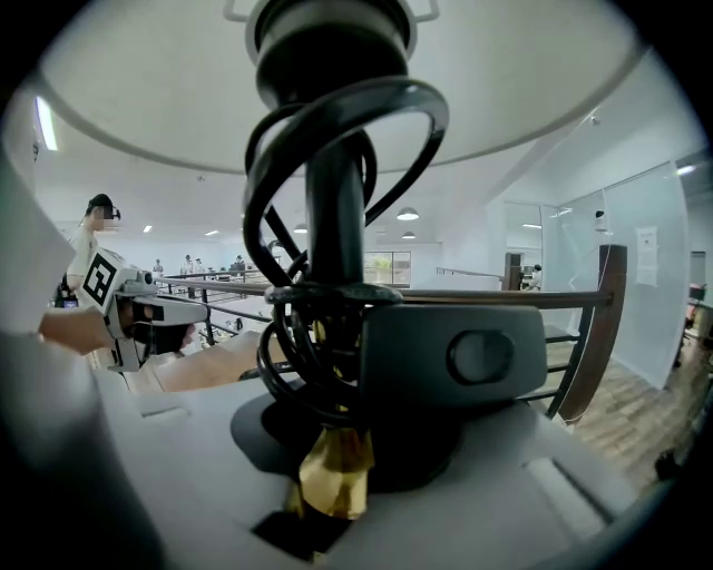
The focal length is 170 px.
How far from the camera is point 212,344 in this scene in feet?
4.322

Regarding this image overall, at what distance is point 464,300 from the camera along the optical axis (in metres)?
0.610
